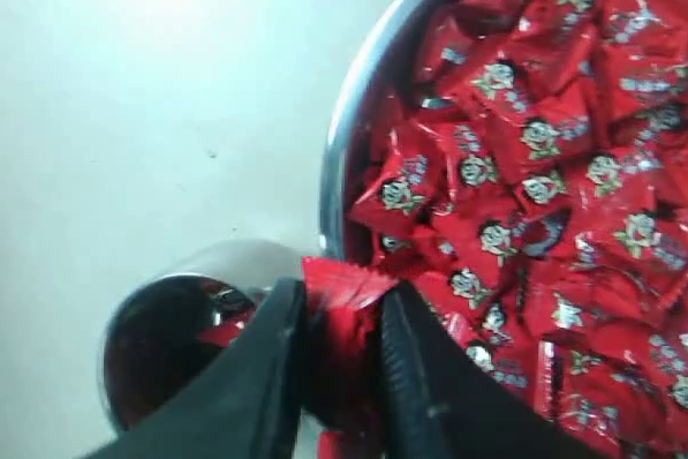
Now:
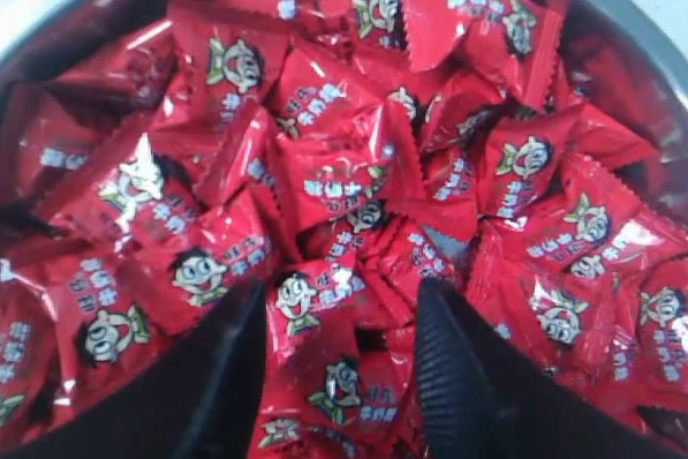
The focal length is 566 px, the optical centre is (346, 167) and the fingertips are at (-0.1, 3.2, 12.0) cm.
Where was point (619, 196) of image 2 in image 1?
out of view
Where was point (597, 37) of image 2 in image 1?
out of view
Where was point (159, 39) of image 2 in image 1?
out of view
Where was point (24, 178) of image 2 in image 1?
[431, 65]
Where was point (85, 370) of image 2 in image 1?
[460, 187]
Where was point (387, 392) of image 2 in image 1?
[677, 246]
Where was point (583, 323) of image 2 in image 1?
out of view
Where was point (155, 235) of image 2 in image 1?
[506, 111]
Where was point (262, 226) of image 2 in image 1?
[586, 109]
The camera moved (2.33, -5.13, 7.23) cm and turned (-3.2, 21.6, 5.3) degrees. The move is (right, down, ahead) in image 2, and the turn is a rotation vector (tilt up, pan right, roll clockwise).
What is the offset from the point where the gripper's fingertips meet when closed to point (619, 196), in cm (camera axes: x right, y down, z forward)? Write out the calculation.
Same point in image 1: out of view, so can't triangulate
Estimated depth ≈ 17.4 cm
Right of the camera = (x - centre x) · depth / focal length = (619 - 346) · 17.4 / 566 = 8.4 cm
Down from the camera = (y - centre y) · depth / focal length = (196 - 167) · 17.4 / 566 = 0.9 cm
From the fingertips = (right, down, depth) - fingertips = (8.4, 0.9, 17.4) - (-0.1, 3.2, 12.0) = (8.5, -2.3, 5.4) cm
Is that point where the fingertips would close? no
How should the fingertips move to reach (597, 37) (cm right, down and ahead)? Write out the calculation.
Same point in image 1: out of view, so can't triangulate
Estimated depth ≈ 15.7 cm
Right of the camera = (x - centre x) · depth / focal length = (597 - 346) · 15.7 / 566 = 7.0 cm
Down from the camera = (y - centre y) · depth / focal length = (37 - 167) · 15.7 / 566 = -3.6 cm
From the fingertips = (right, down, depth) - fingertips = (7.0, -3.6, 15.7) - (-0.1, 3.2, 12.0) = (7.1, -6.8, 3.7) cm
Is that point where the fingertips would close? no
